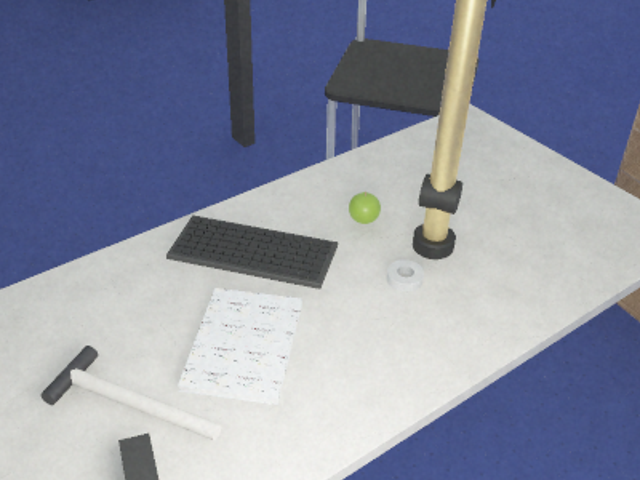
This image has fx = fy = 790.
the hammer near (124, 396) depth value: 121 centimetres
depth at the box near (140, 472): 108 centimetres
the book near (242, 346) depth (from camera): 131 centimetres
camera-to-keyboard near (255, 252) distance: 150 centimetres
